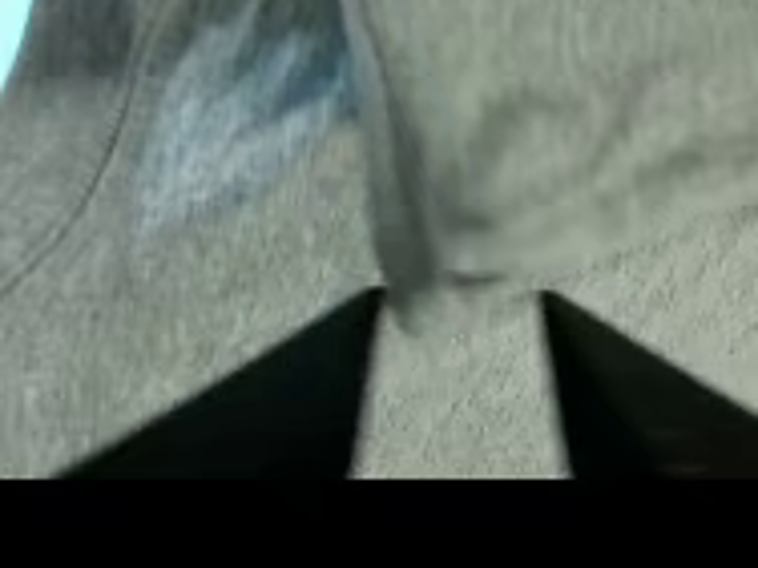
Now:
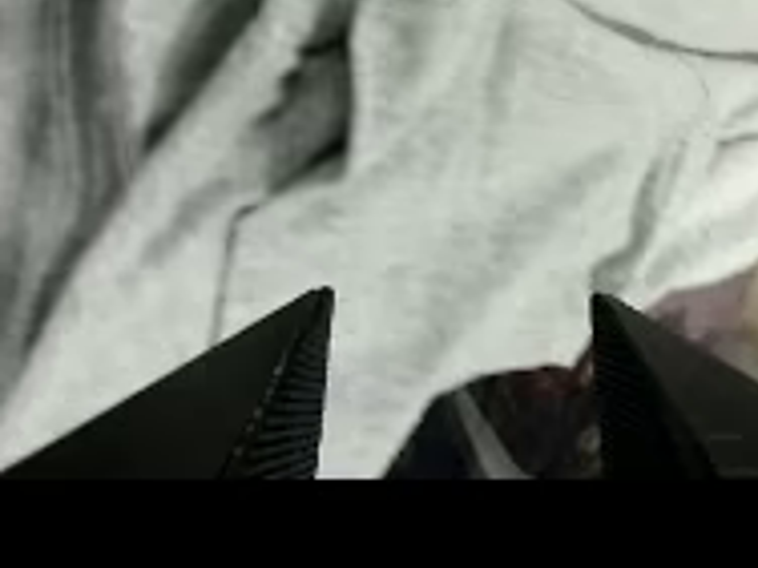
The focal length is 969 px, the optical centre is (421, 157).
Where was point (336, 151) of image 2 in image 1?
moved
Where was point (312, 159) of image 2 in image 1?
moved
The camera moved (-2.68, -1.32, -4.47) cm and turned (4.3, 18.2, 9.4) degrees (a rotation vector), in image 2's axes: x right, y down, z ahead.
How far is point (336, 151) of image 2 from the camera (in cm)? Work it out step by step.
In image 1: it moved, so can't triangulate
Depth: about 24.1 cm
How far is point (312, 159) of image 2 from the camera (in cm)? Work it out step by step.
In image 1: it moved, so can't triangulate
Depth: about 23.5 cm
